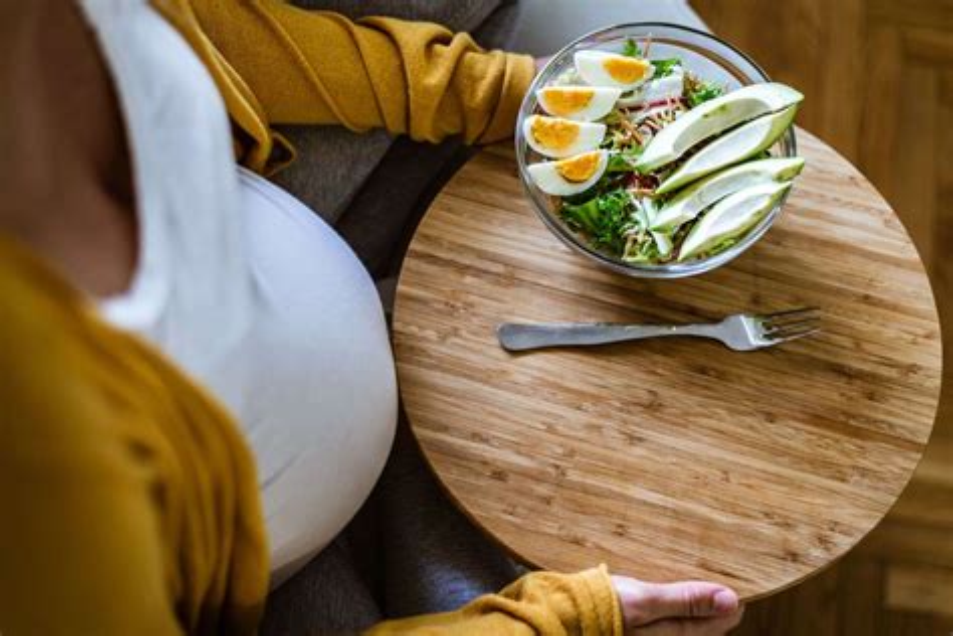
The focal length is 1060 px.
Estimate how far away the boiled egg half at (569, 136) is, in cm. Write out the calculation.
Opposite edges: (522, 129), (603, 140)
Real size ≈ 7.0 cm
Size in the image = √((603 − 522)² + (140 − 129)²) = 82 px
Depth = focal length × real size ÷ size in the image = 1060 × 7.0 ÷ 82 = 90.5 cm
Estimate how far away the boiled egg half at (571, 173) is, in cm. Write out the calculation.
Opposite edges: (527, 178), (607, 161)
Real size ≈ 6.9 cm
Size in the image = √((607 − 527)² + (178 − 161)²) = 82 px
Depth = focal length × real size ÷ size in the image = 1060 × 6.9 ÷ 82 = 89.2 cm
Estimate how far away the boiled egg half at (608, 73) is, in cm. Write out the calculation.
Opposite edges: (574, 63), (651, 75)
Real size ≈ 6.8 cm
Size in the image = √((651 − 574)² + (75 − 63)²) = 78 px
Depth = focal length × real size ÷ size in the image = 1060 × 6.8 ÷ 78 = 92.4 cm
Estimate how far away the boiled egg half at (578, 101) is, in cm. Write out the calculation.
Opposite edges: (537, 101), (617, 101)
Real size ≈ 6.9 cm
Size in the image = 617 − 537 = 80 px
Depth = focal length × real size ÷ size in the image = 1060 × 6.9 ÷ 80 = 91.4 cm
